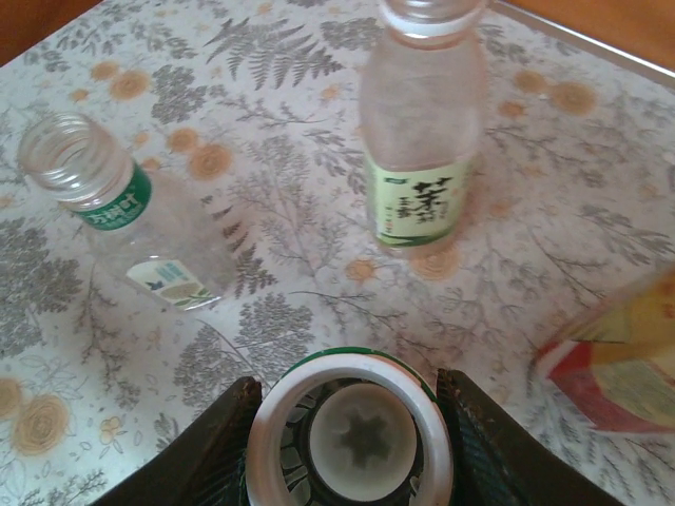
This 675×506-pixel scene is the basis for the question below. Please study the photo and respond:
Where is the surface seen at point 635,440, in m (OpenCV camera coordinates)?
(0.181, 0.112, 0.248)

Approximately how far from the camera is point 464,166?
0.688ft

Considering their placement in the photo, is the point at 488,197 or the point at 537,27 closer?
the point at 488,197

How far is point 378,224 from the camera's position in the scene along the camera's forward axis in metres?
0.267

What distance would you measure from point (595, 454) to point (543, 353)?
66 mm

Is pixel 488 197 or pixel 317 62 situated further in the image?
pixel 317 62

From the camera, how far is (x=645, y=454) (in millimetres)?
244

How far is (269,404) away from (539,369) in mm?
234

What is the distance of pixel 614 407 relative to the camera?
206 millimetres

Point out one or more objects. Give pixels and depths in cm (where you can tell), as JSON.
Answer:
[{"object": "tiny clear bottle", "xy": [128, 211]}, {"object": "amber bottle", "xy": [622, 359], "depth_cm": 17.9}]

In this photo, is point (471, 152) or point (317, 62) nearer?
point (471, 152)

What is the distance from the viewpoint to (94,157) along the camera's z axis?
7.13 inches

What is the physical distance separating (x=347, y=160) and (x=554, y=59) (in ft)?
0.735

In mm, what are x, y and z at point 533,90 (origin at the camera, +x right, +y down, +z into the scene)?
(177, -152, 371)

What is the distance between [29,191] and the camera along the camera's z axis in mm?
376

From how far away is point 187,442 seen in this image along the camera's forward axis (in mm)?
63

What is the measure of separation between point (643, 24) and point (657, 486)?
1.284 feet

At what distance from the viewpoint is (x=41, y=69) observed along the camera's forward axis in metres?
0.447
